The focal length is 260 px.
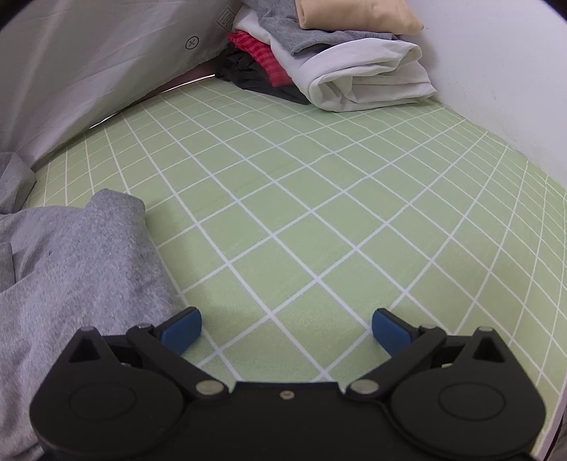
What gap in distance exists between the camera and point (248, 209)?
0.671 ft

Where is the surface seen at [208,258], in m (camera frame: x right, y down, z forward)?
(-0.056, 0.009, 0.176)

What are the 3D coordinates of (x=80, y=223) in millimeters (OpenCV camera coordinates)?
(-161, -17, 156)

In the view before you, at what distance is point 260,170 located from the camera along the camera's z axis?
0.235 m

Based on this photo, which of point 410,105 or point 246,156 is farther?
point 410,105

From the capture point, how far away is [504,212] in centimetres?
21.3

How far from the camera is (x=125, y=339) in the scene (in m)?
0.078

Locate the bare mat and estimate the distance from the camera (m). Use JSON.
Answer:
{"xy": [319, 220], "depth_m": 0.198}

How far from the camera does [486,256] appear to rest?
179 mm

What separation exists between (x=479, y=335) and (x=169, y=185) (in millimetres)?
252

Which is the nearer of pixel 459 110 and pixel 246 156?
pixel 246 156

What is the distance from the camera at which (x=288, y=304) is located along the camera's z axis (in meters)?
0.157

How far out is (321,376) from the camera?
13.1 cm

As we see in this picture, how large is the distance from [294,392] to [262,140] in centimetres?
26.2

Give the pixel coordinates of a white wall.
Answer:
[496, 71]

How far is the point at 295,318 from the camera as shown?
0.151m

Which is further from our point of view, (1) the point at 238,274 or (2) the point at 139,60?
(2) the point at 139,60

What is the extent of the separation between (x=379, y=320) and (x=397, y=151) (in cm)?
21.6

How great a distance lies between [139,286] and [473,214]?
0.281 m
